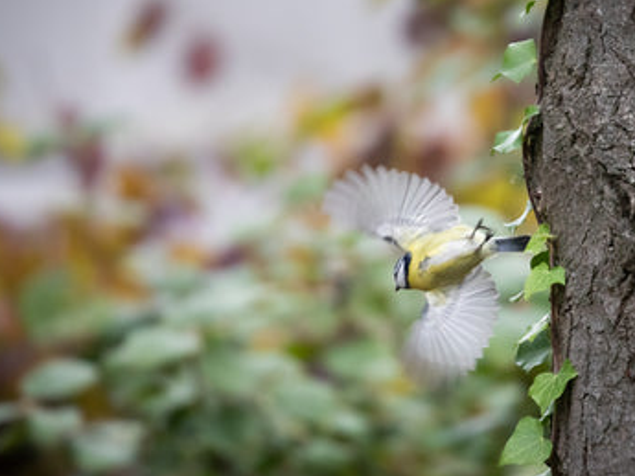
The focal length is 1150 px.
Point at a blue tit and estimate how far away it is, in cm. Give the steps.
Pixel: (429, 263)
Edge pixels: (376, 168), (479, 357)
Size in the image = sqrt((479 - 376)**2 + (357 - 168)**2) = 215 px
Real size ~ 14.4 cm
Depth = focal length * real size / size in the image = 1150 * 14.4 / 215 = 77.0 cm
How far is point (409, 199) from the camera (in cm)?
78.0
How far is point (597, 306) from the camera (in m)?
0.704
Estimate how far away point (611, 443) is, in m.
0.701
